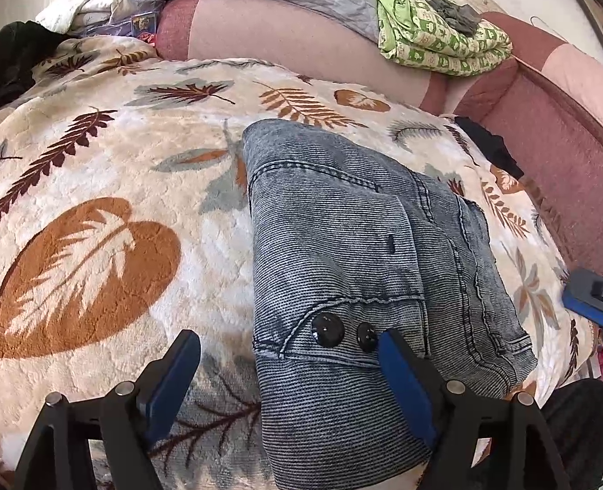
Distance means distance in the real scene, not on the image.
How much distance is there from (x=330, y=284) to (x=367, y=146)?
0.261m

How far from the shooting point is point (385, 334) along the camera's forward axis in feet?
0.337

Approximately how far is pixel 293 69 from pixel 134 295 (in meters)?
0.606

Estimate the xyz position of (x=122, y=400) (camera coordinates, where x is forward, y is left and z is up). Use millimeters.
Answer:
(57, 53, -45)

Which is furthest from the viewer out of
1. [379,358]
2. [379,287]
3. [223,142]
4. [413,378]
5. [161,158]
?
[223,142]

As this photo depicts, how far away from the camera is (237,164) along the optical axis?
0.234 meters

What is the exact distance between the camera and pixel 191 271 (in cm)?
15.2

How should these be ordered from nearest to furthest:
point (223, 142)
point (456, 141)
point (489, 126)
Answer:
point (223, 142)
point (456, 141)
point (489, 126)

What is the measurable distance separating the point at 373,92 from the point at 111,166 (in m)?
0.591

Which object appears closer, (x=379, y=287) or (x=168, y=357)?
(x=168, y=357)

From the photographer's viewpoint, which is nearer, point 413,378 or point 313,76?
point 413,378

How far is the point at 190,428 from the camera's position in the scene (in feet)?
0.322

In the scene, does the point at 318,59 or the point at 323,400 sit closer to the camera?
the point at 323,400

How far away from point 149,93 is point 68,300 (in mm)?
318

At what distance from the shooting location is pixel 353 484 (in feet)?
0.239

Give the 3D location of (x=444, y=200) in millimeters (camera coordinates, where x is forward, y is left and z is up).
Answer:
(203, -120, 38)

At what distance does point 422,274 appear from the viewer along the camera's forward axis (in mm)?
142

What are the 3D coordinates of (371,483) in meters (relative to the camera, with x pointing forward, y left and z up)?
(0.073, -0.029, -0.093)

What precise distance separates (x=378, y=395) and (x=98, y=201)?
0.717 feet

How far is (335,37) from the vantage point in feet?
1.636

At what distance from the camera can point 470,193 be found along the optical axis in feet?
1.154

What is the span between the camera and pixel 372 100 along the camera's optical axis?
0.509 m

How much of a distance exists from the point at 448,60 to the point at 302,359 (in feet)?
2.509
